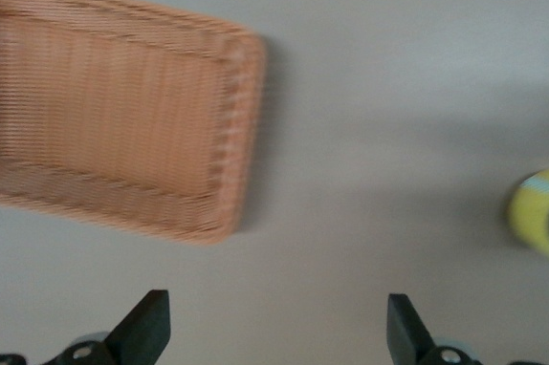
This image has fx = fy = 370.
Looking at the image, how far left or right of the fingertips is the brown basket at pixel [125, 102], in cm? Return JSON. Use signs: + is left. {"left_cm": 20.3}
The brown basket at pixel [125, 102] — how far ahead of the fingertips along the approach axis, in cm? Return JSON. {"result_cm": 29.2}
